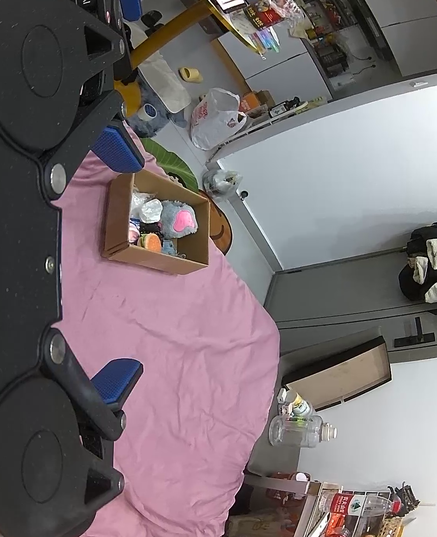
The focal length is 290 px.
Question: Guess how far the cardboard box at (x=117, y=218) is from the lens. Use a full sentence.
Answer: The estimated depth of the cardboard box at (x=117, y=218) from the camera is 46.6 cm.

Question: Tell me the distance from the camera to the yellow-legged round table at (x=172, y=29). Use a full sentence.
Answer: The yellow-legged round table at (x=172, y=29) appears at a camera distance of 81.5 cm.

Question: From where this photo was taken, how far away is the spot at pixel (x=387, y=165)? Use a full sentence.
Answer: From the look of it, the spot at pixel (x=387, y=165) is 123.3 cm from the camera.

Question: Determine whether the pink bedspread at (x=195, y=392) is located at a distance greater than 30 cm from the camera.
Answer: Yes

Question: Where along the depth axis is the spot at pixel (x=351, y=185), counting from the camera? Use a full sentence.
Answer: The spot at pixel (x=351, y=185) has a depth from the camera of 140.4 cm.

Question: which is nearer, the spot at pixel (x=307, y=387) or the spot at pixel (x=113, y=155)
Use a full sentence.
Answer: In the depth comparison of the spot at pixel (x=307, y=387) and the spot at pixel (x=113, y=155), the closer one is the spot at pixel (x=113, y=155).

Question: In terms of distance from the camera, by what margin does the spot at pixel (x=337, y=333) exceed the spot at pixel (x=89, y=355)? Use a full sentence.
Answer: Measured from the camera, the spot at pixel (x=337, y=333) sits behind the spot at pixel (x=89, y=355) by 98.6 cm.

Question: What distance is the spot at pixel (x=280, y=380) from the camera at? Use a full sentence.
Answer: The range from the camera to the spot at pixel (x=280, y=380) is 99.9 cm.

